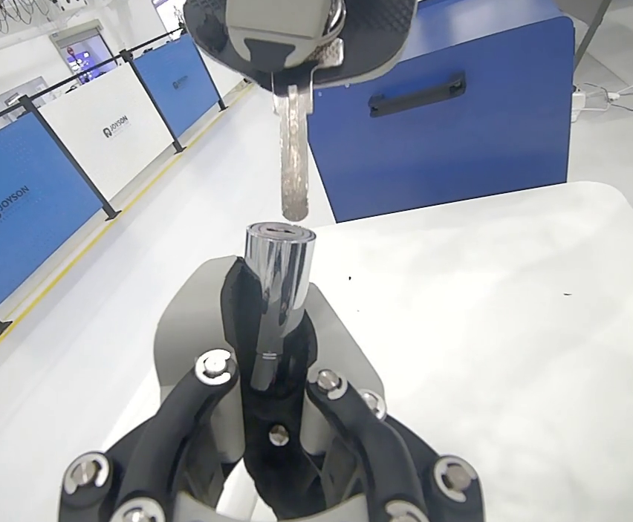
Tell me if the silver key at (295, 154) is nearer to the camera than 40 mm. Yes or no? no
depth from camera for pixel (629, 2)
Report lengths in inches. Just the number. 123.3
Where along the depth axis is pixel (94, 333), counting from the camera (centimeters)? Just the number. 185.8
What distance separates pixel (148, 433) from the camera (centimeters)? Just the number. 6.6
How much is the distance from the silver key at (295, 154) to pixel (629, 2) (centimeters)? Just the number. 454.5
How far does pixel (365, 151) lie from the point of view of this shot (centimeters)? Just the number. 66.8
